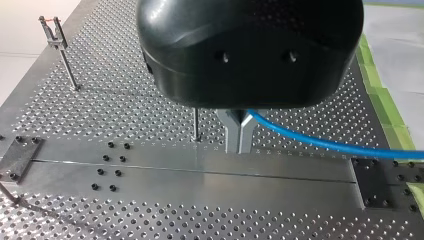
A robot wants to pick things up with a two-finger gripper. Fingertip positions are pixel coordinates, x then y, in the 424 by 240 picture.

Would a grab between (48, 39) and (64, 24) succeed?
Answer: Yes

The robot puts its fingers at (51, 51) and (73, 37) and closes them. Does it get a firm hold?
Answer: No

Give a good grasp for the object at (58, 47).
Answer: [[40, 27], [65, 35]]

